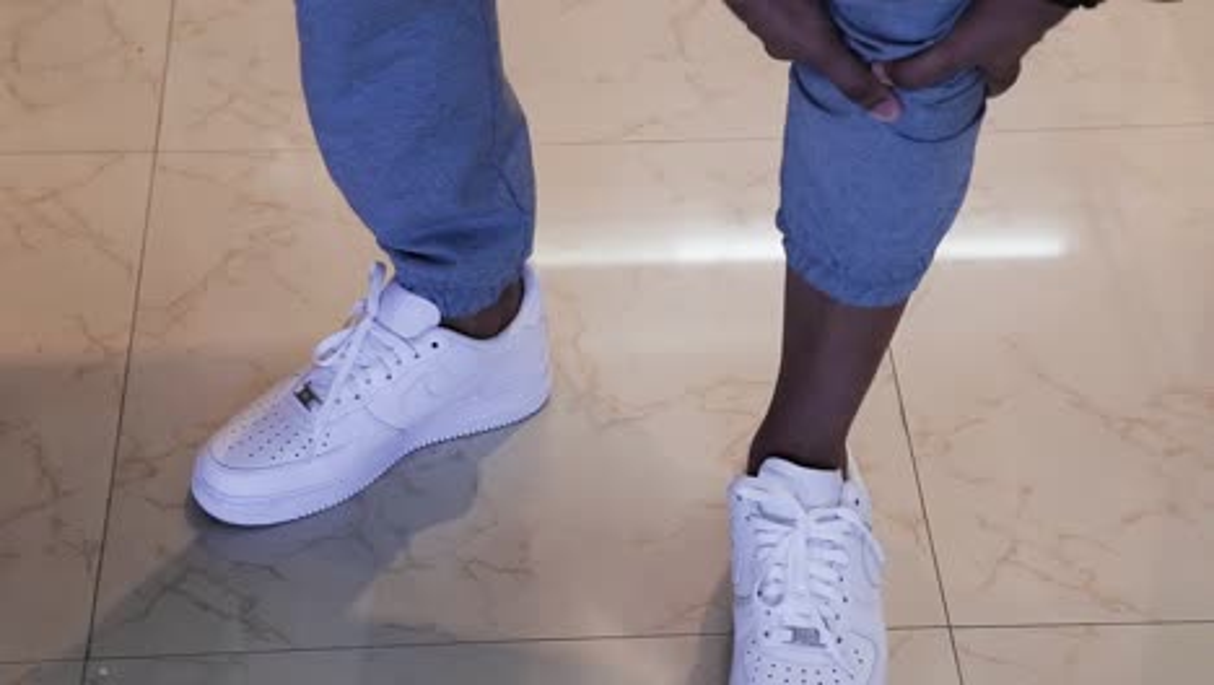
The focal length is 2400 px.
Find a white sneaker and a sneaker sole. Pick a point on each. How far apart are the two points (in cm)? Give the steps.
White sneaker: pixel (372, 406), depth ~ 181.0 cm
Sneaker sole: pixel (361, 478), depth ~ 183.4 cm
Gap across the image ~ 5.7 cm
Depth gap = 183.4 - 181.0 = 2.4 cm
Straight-line distance = sqrt(gap across the image**2 + depth gap**2) = sqrt(5.7**2 + 2.4**2) = 6.2 cm
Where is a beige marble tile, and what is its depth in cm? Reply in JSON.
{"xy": [470, 502], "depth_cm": 184.2}
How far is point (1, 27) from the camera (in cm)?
220.4
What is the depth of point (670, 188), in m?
2.067
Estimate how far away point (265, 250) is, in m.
2.009
